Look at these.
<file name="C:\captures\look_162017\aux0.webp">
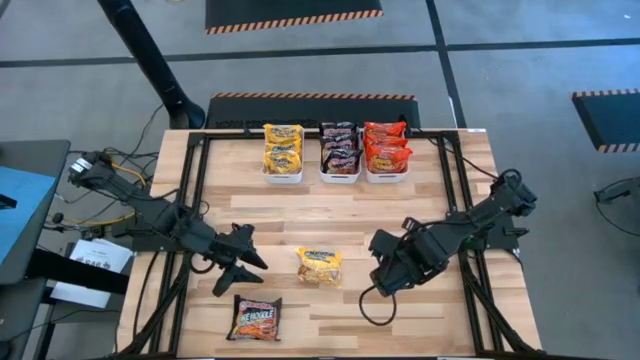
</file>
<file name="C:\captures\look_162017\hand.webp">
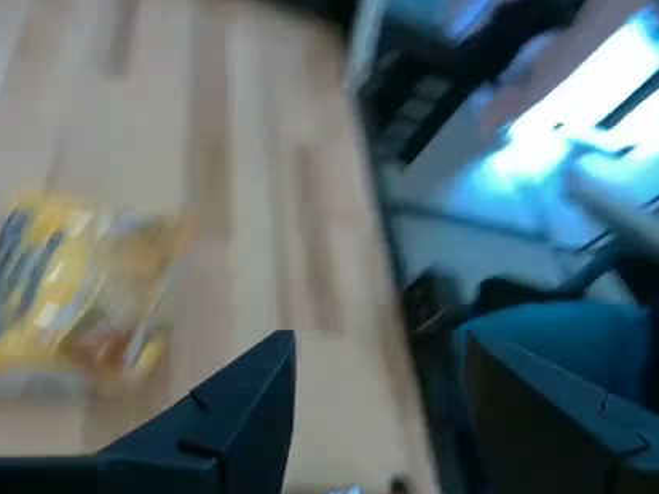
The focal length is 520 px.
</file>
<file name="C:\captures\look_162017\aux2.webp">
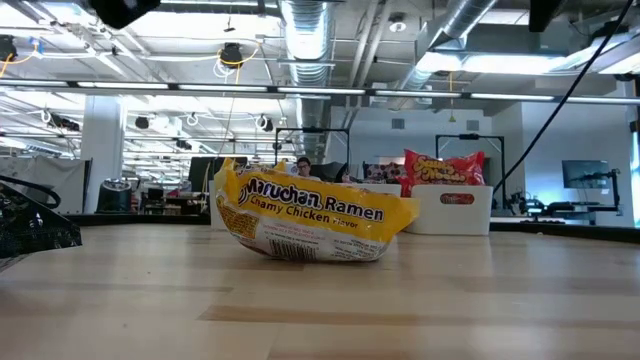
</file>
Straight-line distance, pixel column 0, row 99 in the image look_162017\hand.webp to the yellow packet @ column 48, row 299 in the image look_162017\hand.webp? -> 194 millimetres
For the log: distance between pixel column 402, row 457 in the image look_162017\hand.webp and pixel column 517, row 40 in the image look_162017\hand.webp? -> 648 millimetres
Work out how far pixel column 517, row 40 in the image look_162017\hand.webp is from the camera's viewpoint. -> 765 millimetres
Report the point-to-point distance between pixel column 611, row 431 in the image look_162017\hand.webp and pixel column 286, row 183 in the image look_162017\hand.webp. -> 420 millimetres
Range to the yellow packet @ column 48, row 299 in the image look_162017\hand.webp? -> 271 millimetres
